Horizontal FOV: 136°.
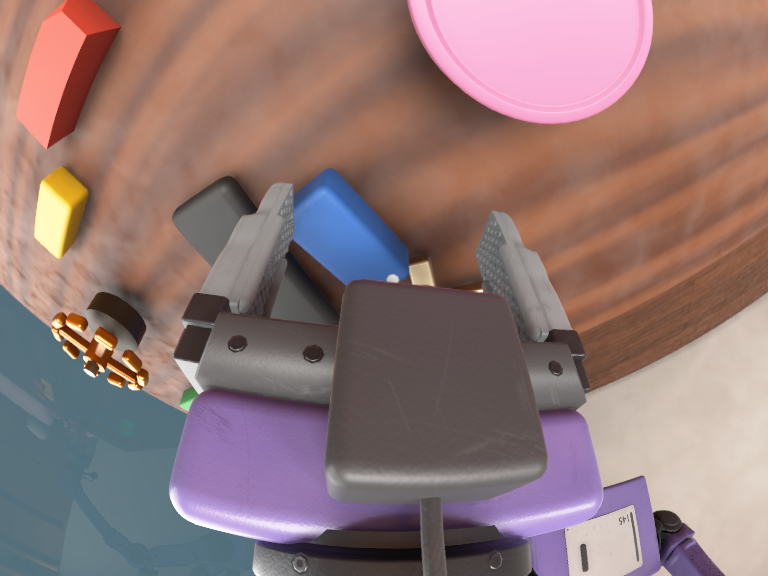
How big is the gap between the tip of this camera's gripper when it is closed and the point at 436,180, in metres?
0.050

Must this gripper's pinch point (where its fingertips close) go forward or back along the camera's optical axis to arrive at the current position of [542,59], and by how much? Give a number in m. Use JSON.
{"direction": "back", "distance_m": 0.071}

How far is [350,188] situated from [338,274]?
0.173ft

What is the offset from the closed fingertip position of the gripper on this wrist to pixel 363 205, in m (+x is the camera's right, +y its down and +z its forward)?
(-0.015, -0.015, 0.031)

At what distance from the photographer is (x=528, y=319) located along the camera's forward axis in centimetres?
10.3

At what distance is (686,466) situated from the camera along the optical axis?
4.062 ft

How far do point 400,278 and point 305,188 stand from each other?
0.258ft

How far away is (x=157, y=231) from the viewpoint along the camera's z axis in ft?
0.679

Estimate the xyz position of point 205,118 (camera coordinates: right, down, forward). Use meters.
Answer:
(-0.103, -0.098, 0.150)

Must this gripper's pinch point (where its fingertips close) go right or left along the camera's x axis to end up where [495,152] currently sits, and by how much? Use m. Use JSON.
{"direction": "right", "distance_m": 0.061}

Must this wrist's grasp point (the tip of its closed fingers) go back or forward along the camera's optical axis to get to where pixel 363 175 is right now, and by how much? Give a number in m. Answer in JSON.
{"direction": "forward", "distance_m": 0.027}

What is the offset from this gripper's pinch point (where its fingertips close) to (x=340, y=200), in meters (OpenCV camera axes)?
(-0.026, -0.012, 0.010)

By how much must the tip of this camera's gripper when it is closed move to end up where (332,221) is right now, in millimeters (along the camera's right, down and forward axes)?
(-31, -2, 15)

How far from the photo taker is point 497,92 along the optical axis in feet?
0.309

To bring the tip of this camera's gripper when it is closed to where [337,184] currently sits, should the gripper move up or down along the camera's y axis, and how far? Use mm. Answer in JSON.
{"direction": "up", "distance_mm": 22}

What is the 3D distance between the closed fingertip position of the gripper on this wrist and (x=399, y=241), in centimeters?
5.4

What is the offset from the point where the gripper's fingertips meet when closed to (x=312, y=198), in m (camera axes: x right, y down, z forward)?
(-0.040, -0.013, 0.006)

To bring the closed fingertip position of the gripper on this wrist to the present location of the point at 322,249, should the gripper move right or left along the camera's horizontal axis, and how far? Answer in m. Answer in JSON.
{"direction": "left", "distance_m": 0.039}

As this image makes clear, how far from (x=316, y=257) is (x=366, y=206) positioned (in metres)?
0.042

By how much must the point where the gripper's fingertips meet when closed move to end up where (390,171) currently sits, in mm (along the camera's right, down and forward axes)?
(0, -34, 25)
